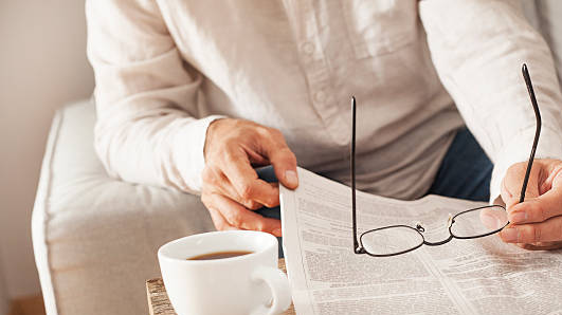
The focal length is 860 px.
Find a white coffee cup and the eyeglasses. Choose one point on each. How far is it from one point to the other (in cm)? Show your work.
White coffee cup: pixel (224, 283), depth ≈ 60.6 cm
Eyeglasses: pixel (456, 223), depth ≈ 78.7 cm
Offset in the image plane ≈ 19.5 cm
Depth offset = 78.7 - 60.6 = 18.1 cm
Straight-line distance = sqrt(offset in the image plane^2 + depth offset^2) = sqrt(19.5^2 + 18.1^2) = 26.6 cm
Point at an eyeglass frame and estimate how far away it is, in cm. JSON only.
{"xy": [452, 220], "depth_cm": 76.3}
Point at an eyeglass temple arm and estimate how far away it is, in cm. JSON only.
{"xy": [354, 178], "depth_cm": 67.5}
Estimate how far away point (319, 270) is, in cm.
70.7
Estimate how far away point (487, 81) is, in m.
0.954
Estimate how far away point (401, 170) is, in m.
1.103
